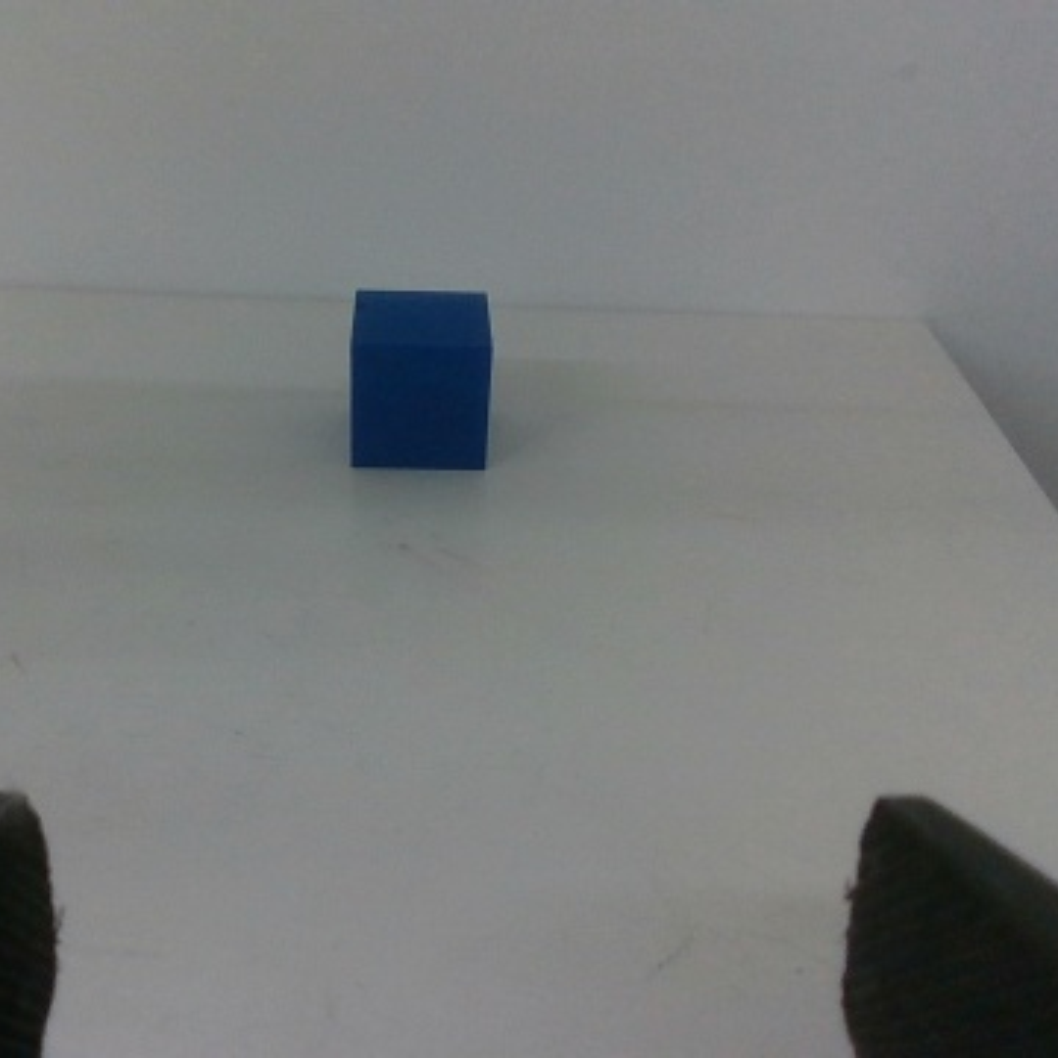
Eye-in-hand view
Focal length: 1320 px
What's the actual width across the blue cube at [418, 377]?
1.9 inches
